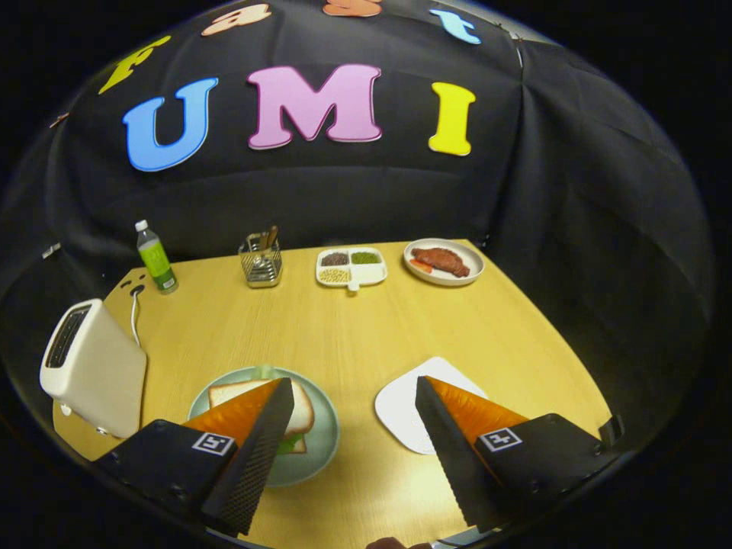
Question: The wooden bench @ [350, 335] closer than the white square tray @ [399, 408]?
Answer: nope

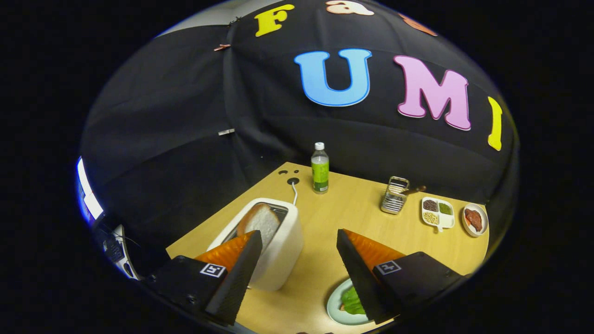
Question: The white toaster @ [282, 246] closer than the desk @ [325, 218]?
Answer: yep

